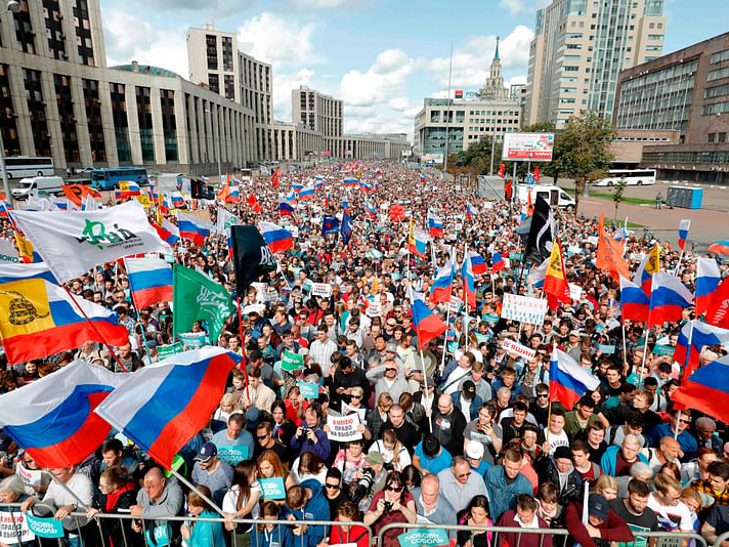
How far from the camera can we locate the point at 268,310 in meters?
10.7

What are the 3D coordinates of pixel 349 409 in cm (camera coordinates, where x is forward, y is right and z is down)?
(549, -19, 169)

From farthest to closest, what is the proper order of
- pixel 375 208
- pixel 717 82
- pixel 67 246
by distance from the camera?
pixel 717 82
pixel 375 208
pixel 67 246

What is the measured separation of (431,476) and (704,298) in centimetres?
754

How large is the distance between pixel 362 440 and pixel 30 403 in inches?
135

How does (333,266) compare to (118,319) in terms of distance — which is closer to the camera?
(118,319)

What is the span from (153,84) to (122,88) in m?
4.36

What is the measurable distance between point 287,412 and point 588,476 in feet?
12.1

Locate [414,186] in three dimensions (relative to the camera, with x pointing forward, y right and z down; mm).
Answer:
(52657, 5919, -10321)

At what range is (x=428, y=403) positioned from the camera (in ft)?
20.0

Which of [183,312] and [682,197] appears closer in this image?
[183,312]

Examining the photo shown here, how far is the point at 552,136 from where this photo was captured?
1823 inches

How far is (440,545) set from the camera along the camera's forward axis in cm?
391

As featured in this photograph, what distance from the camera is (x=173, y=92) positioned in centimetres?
6750

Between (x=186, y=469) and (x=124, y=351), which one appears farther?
(x=124, y=351)

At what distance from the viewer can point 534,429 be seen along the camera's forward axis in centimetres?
516

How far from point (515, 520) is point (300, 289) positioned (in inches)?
365

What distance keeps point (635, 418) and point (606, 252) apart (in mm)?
6362

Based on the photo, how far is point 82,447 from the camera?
429 centimetres

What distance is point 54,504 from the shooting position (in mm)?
4300

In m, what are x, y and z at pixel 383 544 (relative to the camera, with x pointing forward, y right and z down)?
(3.98, 0.17, 2.44)

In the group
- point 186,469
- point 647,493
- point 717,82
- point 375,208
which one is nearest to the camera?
point 647,493

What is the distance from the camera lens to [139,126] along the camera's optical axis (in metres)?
65.1
